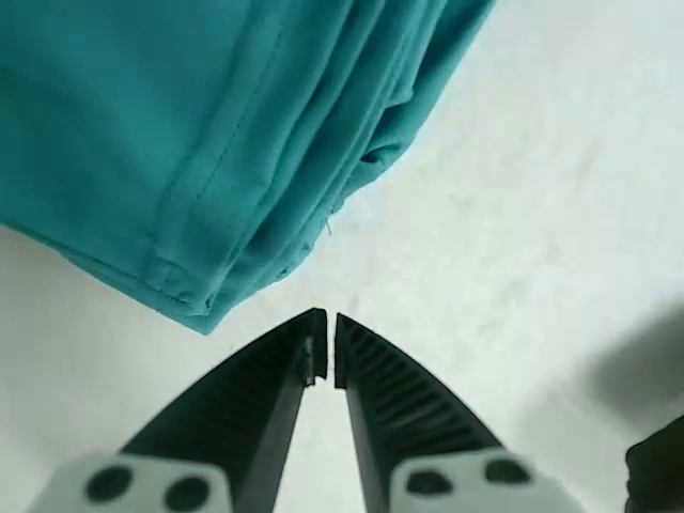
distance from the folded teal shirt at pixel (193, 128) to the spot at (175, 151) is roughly 0.008 m
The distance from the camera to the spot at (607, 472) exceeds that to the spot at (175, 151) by 0.076 m.
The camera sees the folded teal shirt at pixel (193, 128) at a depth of 0.125 m.
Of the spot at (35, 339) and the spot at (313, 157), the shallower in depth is the spot at (313, 157).
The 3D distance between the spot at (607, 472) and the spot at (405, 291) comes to 0.124 m.
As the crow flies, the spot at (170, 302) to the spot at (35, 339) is 0.088 m.
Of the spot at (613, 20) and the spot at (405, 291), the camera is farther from the spot at (405, 291).
